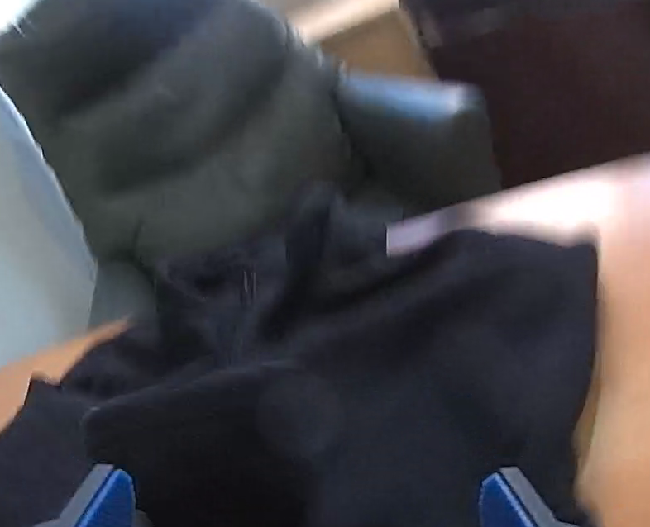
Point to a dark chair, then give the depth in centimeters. column 408, row 110, 79.5 cm
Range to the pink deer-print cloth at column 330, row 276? No pink deer-print cloth in view
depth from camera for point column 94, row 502 9.1 cm
